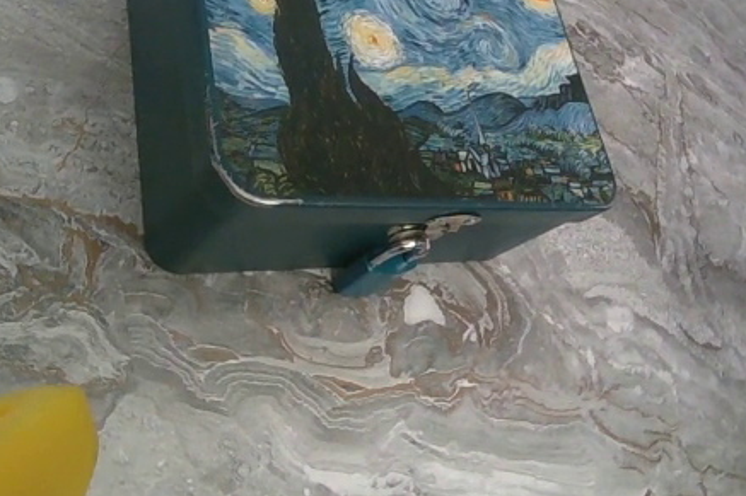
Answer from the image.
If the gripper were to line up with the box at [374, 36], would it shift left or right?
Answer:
Left
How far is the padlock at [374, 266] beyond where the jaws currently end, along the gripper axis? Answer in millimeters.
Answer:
Roughly 143 millimeters
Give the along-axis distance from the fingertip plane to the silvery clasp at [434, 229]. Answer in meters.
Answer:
Roughly 0.136 meters
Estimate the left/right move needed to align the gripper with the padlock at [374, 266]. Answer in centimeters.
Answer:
Left by 1.9 centimeters
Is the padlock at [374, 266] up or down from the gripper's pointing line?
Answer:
Down
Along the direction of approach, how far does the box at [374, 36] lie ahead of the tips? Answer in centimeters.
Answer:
Roughly 15.9 centimeters
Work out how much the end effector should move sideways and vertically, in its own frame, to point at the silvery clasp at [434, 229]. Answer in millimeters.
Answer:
Right by 3 millimeters, down by 48 millimeters
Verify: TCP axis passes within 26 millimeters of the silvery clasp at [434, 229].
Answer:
Nope
